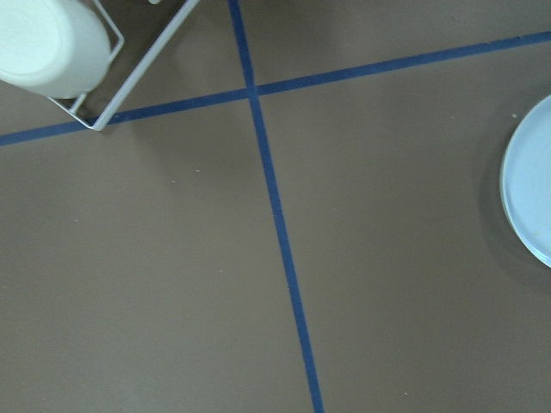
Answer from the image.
**Question:** Estimate the distance from the camera to pixel (291, 60). No need to be exact.
**Answer:** 39 centimeters

**Question:** depth of pixel (381, 144)
No need to be exact.
**Answer:** 39 centimeters

**Question:** How far back from the lens is pixel (441, 106)? No need to be exact.
**Answer:** 38 centimeters

**Question:** What's the camera depth reading for pixel (547, 341)? No need to be exact.
**Answer:** 38 centimeters

**Question:** What's the range from the camera to pixel (502, 399)? No need to be exact.
**Answer:** 38 centimeters

